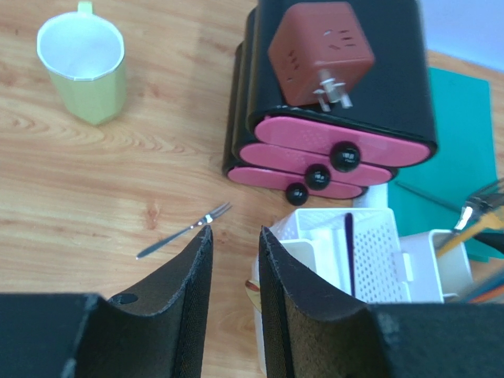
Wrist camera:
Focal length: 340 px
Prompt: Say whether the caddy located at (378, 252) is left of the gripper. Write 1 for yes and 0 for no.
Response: 0

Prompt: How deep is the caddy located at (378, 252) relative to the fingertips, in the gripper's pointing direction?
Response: ~0.114 m

